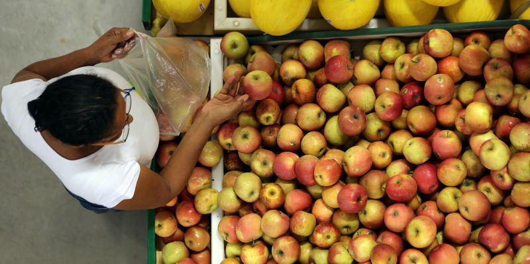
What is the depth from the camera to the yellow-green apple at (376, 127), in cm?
211.7
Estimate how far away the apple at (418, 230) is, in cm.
186.3
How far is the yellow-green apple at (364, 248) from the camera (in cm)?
189.7
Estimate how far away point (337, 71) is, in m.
2.121
